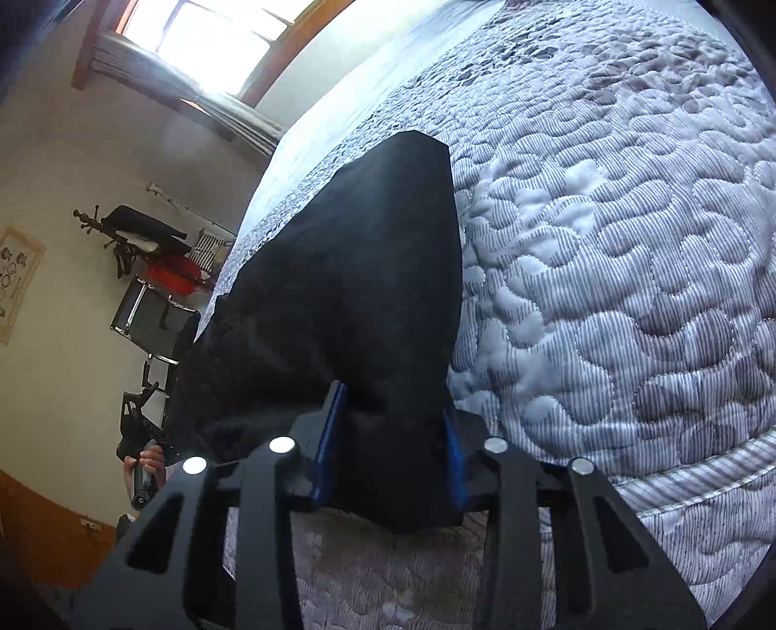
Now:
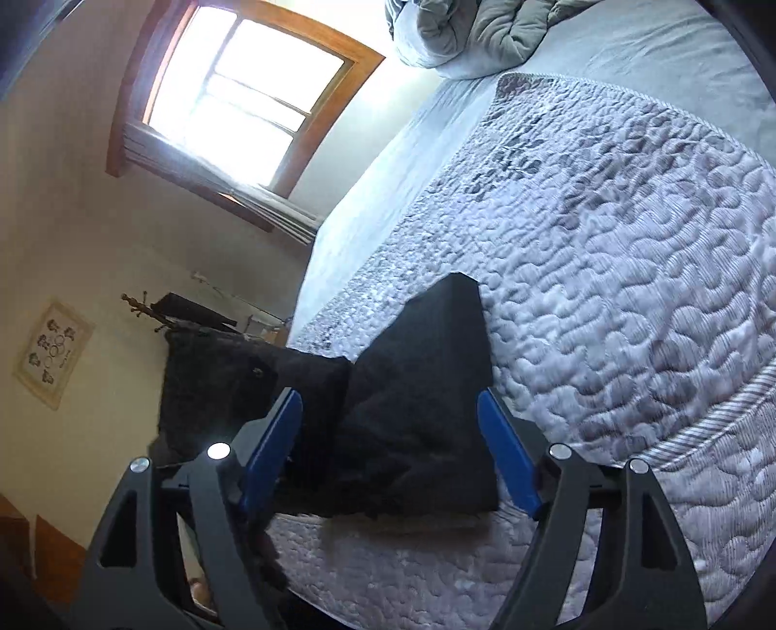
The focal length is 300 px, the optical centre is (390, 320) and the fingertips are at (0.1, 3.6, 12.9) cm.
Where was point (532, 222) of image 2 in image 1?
[543, 95]
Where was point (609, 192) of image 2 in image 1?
[656, 80]
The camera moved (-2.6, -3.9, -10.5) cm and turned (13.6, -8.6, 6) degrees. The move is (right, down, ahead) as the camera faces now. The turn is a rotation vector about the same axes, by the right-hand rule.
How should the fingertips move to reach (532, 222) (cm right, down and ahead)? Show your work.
Same point in image 1: (543, 95)
Lens distortion: too large to triangulate
Estimated depth ≈ 27.5 cm
Right of the camera ≈ 14.8 cm
Down from the camera ≈ -10.2 cm
Offset = (right, down, depth) - fingertips = (14.8, -10.2, 27.5) - (0.1, 3.6, 12.9) = (14.7, -13.8, 14.6) cm
Would closing now pinch that exact spot? no
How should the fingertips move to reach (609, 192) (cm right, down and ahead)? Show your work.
Same point in image 1: (656, 80)
Lens distortion: too large to triangulate
Estimated depth ≈ 19.4 cm
Right of the camera ≈ 19.5 cm
Down from the camera ≈ -11.3 cm
Offset = (right, down, depth) - fingertips = (19.5, -11.3, 19.4) - (0.1, 3.6, 12.9) = (19.4, -14.9, 6.5) cm
Would closing now pinch that exact spot? no
